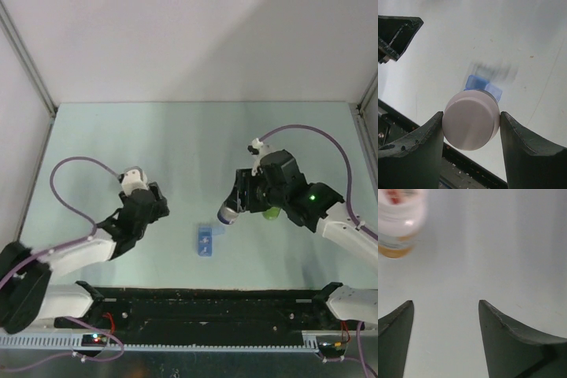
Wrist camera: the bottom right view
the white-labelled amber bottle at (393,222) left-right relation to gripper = Left.
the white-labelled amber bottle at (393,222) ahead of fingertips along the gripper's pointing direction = 31 mm.
